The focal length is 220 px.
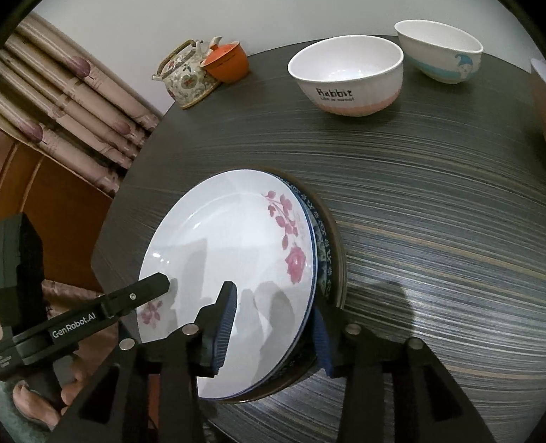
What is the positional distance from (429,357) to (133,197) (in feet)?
1.447

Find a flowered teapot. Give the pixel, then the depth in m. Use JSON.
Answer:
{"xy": [186, 78], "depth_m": 0.339}

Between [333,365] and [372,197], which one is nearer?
[333,365]

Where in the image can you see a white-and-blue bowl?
(442, 49)

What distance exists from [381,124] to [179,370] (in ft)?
0.747

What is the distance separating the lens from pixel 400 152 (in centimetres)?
15.5

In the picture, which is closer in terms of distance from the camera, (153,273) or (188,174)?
(153,273)

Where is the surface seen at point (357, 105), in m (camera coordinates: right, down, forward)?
(0.070, -0.098, 0.155)

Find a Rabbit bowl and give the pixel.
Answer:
[344,78]

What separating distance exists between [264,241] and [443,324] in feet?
0.462

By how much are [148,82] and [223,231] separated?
787 millimetres

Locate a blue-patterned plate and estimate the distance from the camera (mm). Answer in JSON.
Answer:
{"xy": [322, 247], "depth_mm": 123}

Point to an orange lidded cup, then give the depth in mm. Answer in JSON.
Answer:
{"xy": [228, 63], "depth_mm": 306}

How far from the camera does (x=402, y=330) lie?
0.350ft

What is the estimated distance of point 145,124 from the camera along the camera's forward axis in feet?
2.435

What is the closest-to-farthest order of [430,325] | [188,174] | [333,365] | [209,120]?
[333,365]
[430,325]
[188,174]
[209,120]

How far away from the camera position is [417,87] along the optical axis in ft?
0.564

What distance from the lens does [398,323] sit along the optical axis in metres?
0.110

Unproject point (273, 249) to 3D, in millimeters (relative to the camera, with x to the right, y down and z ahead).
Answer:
(1, 20, 153)

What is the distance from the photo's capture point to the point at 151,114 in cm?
74.3

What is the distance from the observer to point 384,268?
0.129 meters

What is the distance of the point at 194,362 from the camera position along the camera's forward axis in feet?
0.200
